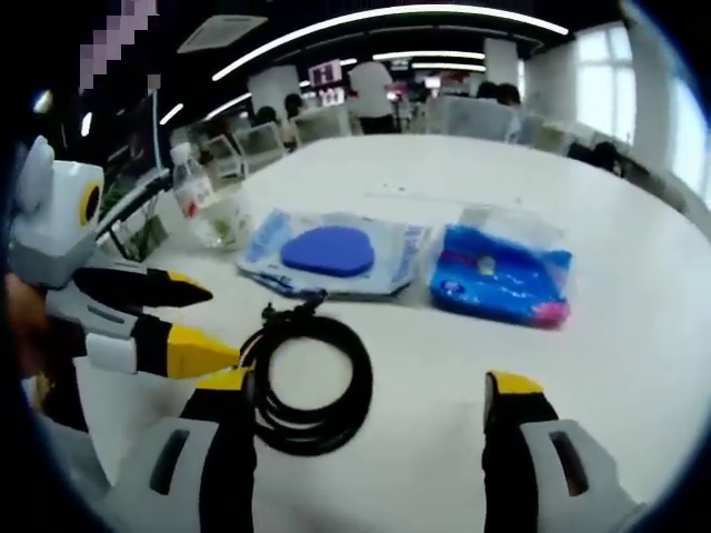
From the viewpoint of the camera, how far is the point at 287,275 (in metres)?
0.237

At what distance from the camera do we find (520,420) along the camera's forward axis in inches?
2.30

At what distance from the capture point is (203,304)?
0.229 meters

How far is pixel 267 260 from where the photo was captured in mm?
261

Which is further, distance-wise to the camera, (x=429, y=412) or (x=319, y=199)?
(x=319, y=199)

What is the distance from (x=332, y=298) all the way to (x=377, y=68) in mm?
2709

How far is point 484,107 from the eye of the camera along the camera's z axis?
3.322 ft

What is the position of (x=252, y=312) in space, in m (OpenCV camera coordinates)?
(-0.113, 0.042, 0.213)

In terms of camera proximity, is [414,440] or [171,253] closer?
[414,440]

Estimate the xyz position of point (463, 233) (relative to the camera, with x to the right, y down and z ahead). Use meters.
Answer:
(0.083, -0.031, 0.187)

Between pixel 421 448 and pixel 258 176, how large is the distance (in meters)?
0.743

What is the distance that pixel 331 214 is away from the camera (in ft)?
0.992

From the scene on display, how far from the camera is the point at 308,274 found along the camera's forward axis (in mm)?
237

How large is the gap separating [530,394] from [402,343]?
10.9cm

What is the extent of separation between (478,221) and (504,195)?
8.88 inches

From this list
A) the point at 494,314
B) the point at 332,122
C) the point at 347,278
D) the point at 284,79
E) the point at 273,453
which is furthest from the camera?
the point at 284,79

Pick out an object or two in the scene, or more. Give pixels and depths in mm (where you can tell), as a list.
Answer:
- bottle (194,194): 267 mm
- cable (358,383)
- blue packet (500,272): 188 mm

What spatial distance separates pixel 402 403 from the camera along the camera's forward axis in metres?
0.136
